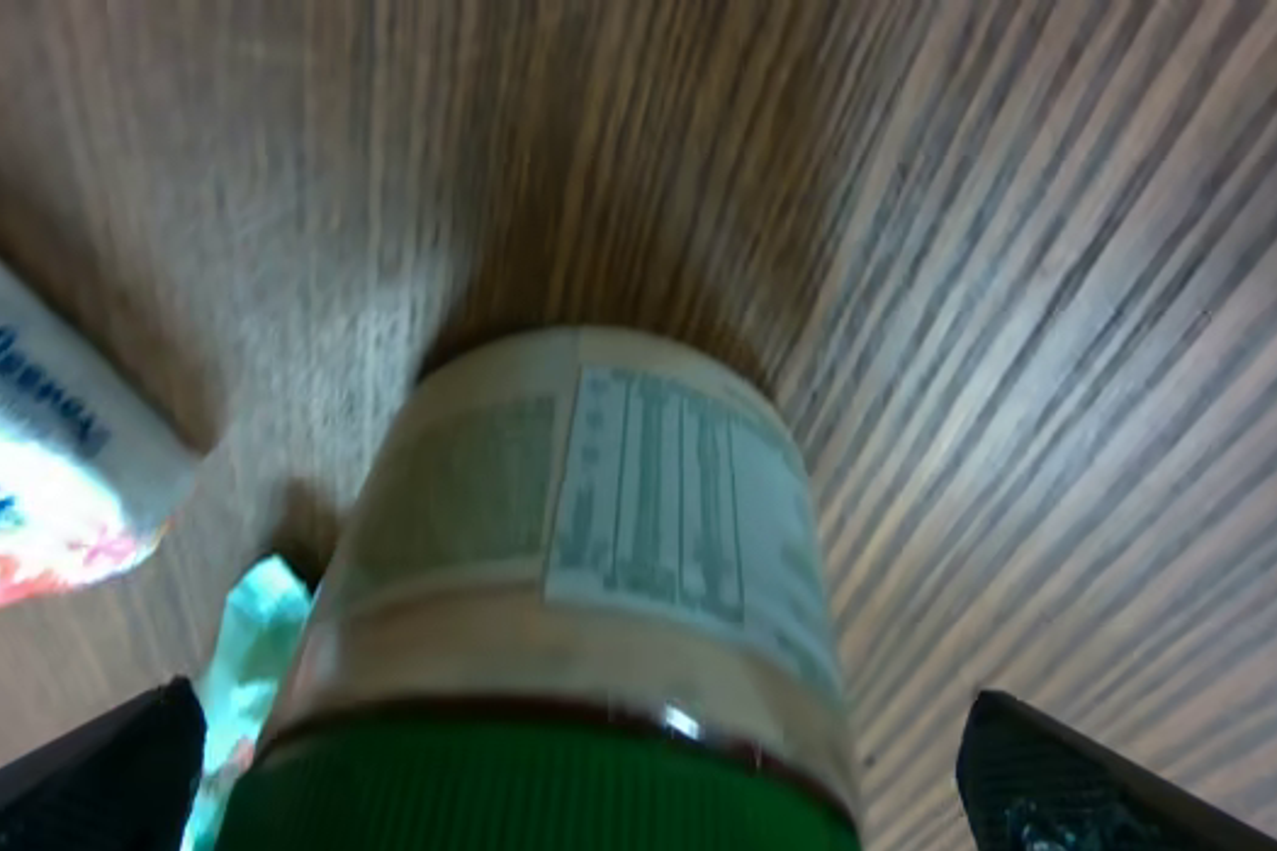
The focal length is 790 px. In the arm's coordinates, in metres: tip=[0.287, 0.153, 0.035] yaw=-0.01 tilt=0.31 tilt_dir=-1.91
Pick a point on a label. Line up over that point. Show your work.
Label: at (662, 487)
Going straight down, the gripper lands at: (613, 456)
Gap right in the image ≈ 0.008 m
Gap up in the image ≈ 0.030 m, after correcting for the viewing angle (in raw pixels, the point is below the landing spot)
Image right, in the arm's axes = (cos(yaw), sin(yaw)) = (cos(-0.01), sin(-0.01)) = (1.000, -0.010)
Image up, in the arm's axes = (-sin(yaw), cos(yaw)) = (0.010, 1.000)
Move = gap right × image right + gap up × image up = 0.008 × (1.000, -0.010) + 0.030 × (0.010, 1.000) = (0.008, 0.030) m
Goal = tip + move = (0.287, 0.153) + (0.008, 0.030) = (0.295, 0.183) m
Length of the move = √(0.008² + 0.030²) = 0.031 m
Lined up before the move (within 0.02 m)? 0.031 ≥ 0.02, so no
